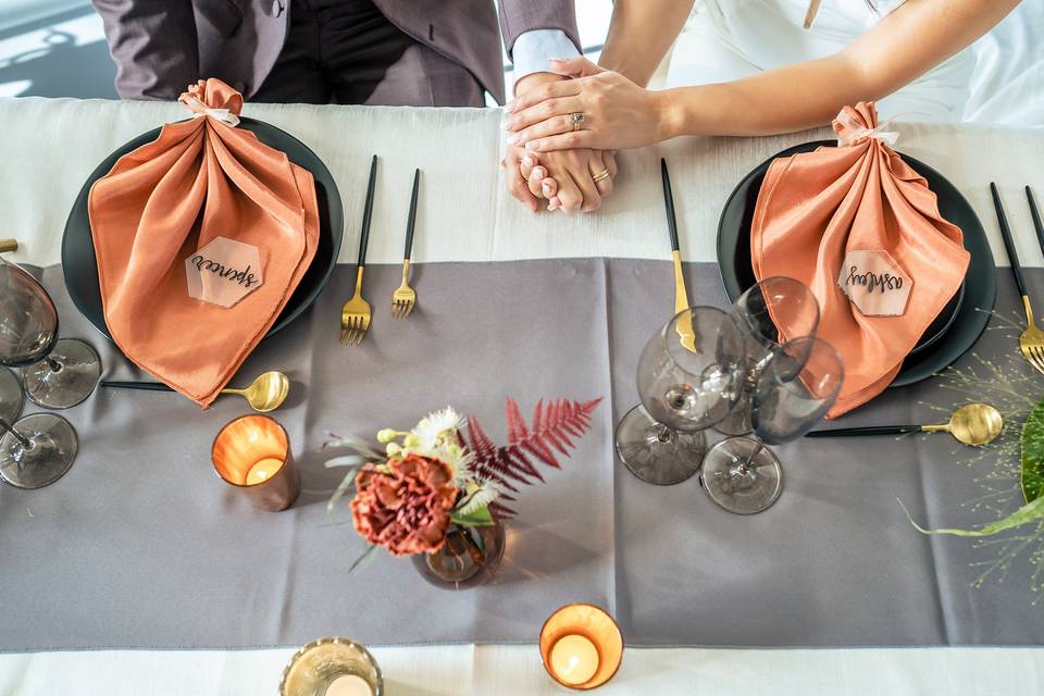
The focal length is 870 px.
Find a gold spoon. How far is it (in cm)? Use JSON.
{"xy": [958, 425], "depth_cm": 93.1}
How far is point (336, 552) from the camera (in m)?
0.886
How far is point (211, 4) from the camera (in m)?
1.287
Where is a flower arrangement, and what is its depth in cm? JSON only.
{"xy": [450, 473], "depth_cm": 65.5}
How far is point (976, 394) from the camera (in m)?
0.951
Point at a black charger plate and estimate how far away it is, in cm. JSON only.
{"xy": [273, 138], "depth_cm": 106.5}
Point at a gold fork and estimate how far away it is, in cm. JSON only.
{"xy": [358, 305], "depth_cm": 100.0}
